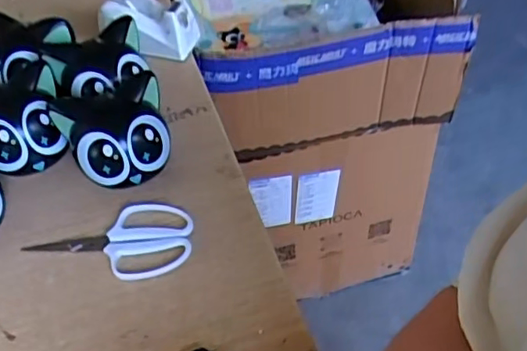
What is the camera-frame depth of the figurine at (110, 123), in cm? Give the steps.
Edges: (71, 154), (167, 124)
Real span parallel to the image plane: about 9.7 cm
Span in pixels = sqrt((167 - 71)^2 + (154 - 124)^2) = 101 px
Focal length: about 570 px
Depth = focal length * real span / span in pixels = 570 * 9.7 / 101 = 54.7 cm
